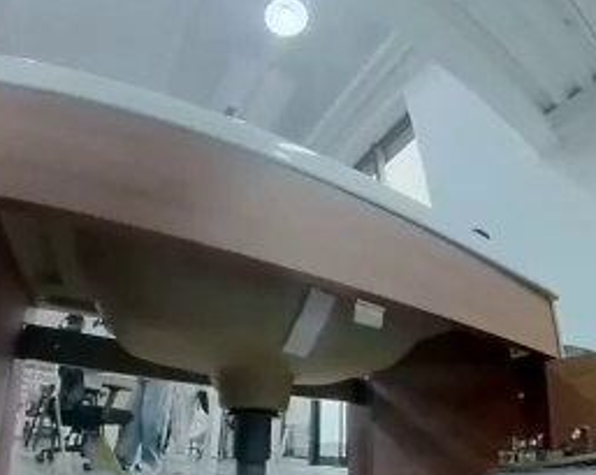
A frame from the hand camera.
Query: What's the z-distance of the surface at (483, 49) from the camera?
Result: 2.11 metres
Query: What's the z-distance of the surface at (128, 466) from the camera?
Result: 2.03 metres
Query: What's the z-distance of the surface at (75, 237) from the camera?
Result: 0.27 metres
